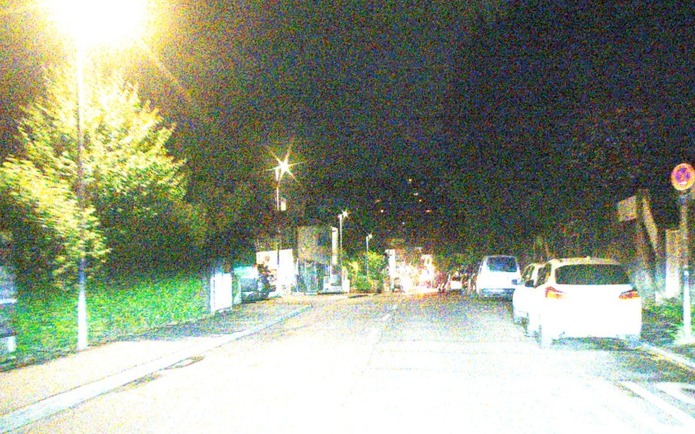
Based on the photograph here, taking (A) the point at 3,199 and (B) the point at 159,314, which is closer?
(A) the point at 3,199

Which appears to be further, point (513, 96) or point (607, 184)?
point (513, 96)

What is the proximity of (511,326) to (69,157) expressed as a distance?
9.88 m

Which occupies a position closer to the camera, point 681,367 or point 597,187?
point 681,367

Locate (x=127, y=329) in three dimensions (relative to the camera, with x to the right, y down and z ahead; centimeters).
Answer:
(-451, 221, 2012)

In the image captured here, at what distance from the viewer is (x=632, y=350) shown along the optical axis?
1555cm

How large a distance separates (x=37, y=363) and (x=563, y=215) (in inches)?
1080

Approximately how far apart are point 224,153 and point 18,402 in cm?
1846

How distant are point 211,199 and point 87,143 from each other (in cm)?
948

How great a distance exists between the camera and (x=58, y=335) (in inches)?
648

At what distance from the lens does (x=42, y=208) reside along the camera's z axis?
15.3 metres

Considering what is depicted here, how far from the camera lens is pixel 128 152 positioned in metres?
18.5

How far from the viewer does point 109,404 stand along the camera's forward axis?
11.3m

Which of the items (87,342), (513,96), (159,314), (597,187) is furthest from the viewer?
(513,96)

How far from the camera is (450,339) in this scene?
59.6ft

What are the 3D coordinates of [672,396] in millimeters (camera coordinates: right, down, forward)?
(3599, 1900, 10393)

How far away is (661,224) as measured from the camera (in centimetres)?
2658

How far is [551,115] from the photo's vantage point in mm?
40782

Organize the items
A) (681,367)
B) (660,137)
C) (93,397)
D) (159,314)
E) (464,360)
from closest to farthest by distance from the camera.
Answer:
1. (93,397)
2. (681,367)
3. (464,360)
4. (159,314)
5. (660,137)

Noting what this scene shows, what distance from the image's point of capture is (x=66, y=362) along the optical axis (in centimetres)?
1462

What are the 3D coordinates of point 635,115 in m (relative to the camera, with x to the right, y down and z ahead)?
(10.10, -3.40, 33.18)

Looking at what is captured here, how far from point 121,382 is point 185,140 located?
45.6 ft

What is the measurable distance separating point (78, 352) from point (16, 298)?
5.04ft
